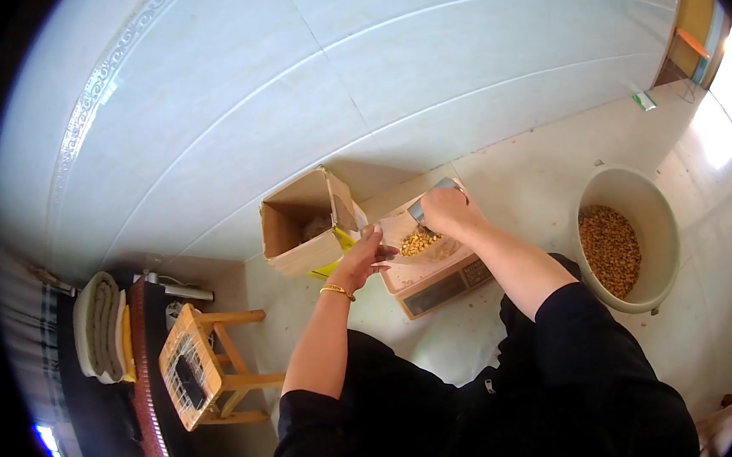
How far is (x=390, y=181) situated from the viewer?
37.91 inches

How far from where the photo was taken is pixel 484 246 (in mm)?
330

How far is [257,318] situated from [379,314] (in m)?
0.47

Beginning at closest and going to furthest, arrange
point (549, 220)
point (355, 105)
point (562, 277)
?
point (562, 277)
point (355, 105)
point (549, 220)

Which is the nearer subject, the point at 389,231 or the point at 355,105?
the point at 355,105

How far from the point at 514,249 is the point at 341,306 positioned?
263 mm

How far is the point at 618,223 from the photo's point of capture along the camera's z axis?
1.579 ft

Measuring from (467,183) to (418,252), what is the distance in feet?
1.21

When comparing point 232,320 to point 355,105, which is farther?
point 232,320

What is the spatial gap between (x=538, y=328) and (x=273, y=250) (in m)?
0.69

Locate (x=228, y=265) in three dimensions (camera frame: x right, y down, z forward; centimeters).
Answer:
(-65.9, 17.3, 113.2)

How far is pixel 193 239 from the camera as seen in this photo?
36.75 inches

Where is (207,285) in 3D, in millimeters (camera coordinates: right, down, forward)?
(-830, 290, 1174)

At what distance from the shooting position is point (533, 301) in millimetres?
258

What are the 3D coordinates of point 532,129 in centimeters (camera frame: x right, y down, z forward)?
(62.6, -38.4, 80.9)

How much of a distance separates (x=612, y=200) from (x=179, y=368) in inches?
51.45

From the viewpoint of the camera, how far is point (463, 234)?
35.9cm

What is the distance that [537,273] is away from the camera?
0.26 m

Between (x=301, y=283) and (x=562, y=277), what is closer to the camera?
(x=562, y=277)

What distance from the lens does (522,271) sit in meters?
0.28

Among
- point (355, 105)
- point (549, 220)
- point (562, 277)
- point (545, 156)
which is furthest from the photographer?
point (545, 156)

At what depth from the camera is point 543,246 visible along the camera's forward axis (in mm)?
668

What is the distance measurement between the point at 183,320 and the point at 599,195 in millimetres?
1185
